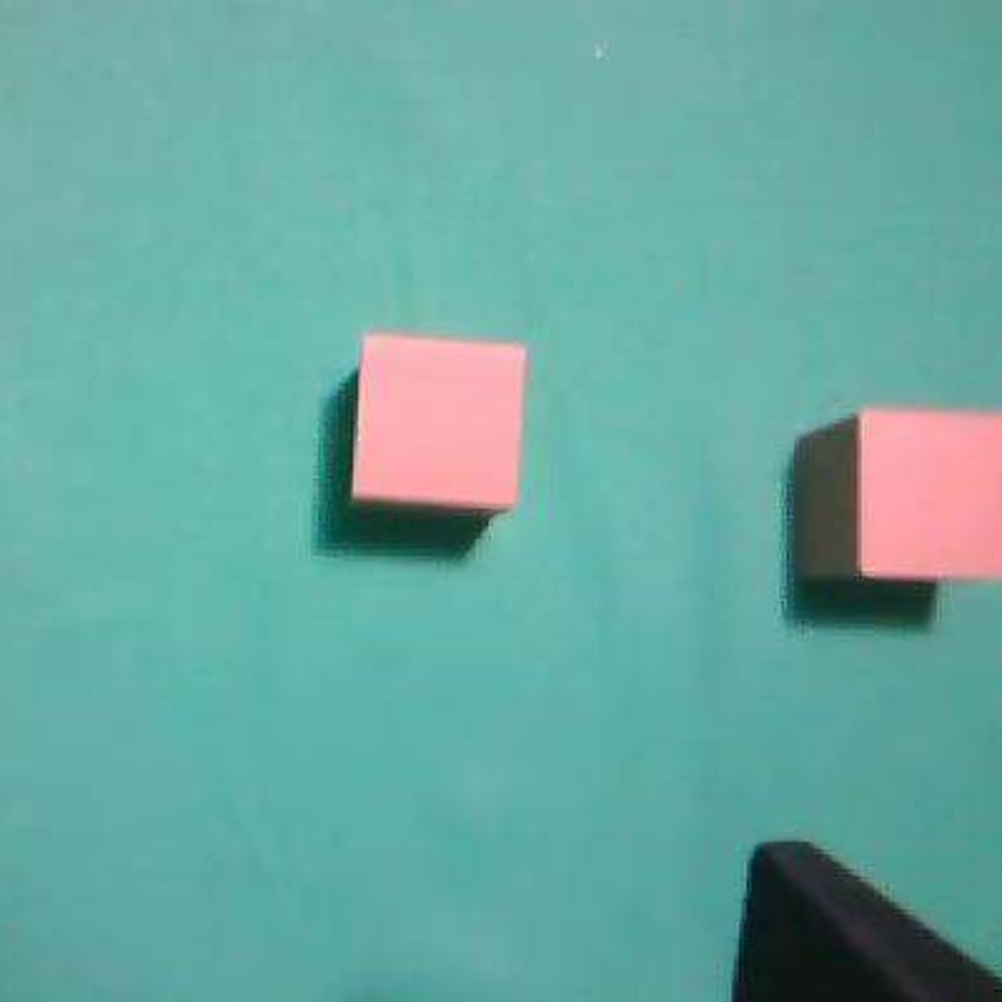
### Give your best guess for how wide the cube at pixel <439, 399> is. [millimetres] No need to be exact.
To fit around the cube at pixel <439, 399>, the fingers should spread 30 mm.

